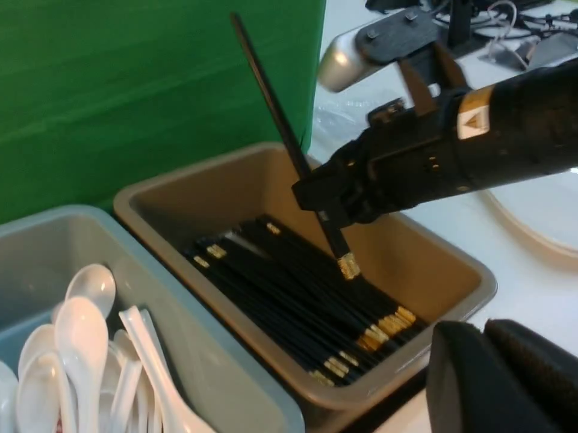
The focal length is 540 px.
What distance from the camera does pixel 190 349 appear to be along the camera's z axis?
41.3 cm

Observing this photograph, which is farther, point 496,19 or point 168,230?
point 496,19

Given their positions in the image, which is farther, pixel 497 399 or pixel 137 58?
pixel 137 58

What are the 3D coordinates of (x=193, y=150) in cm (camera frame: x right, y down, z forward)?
(-10.0, -6.9, 56.8)

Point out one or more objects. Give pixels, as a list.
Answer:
- chopsticks [288,136]

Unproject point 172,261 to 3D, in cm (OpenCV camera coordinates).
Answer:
(-9.8, 3.8, 45.3)

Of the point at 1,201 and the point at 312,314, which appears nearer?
the point at 1,201

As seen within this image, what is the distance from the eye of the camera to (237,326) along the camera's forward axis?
404 mm

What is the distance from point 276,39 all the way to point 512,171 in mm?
307

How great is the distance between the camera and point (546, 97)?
324mm

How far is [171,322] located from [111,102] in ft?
0.646

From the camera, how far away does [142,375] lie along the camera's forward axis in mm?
413

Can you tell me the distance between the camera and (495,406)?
0.087 metres

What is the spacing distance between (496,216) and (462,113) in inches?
15.95

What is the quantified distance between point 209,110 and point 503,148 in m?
0.305

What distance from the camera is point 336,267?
589 millimetres

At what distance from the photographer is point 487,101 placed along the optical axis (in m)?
0.351

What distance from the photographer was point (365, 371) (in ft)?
1.537
